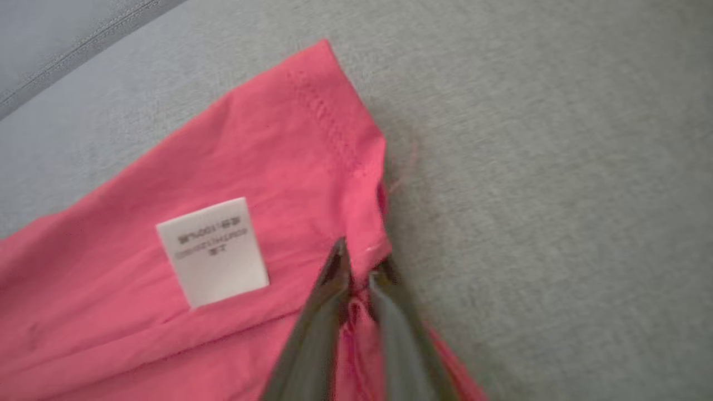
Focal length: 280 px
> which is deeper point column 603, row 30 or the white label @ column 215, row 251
Point column 603, row 30.
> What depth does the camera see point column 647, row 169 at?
95mm.
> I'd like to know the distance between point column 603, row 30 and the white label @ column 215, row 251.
184mm.
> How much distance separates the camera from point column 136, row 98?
163mm.
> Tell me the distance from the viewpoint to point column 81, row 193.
145mm.
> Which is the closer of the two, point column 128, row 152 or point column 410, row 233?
Point column 410, row 233.
